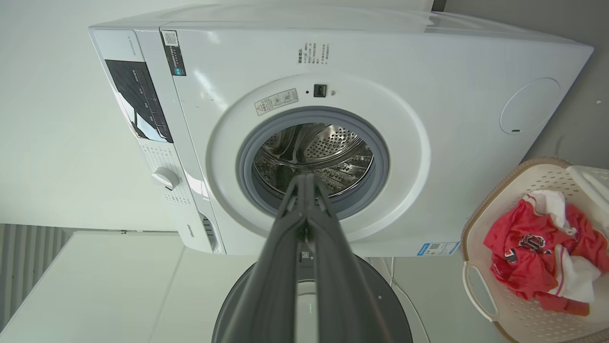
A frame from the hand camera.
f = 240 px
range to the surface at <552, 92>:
40.3 centimetres
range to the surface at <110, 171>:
125.8 centimetres
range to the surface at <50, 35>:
82.9 centimetres
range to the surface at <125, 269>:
133.5 centimetres
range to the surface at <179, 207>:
59.5 centimetres
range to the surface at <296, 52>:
36.0 centimetres
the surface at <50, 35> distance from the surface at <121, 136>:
45.4 centimetres
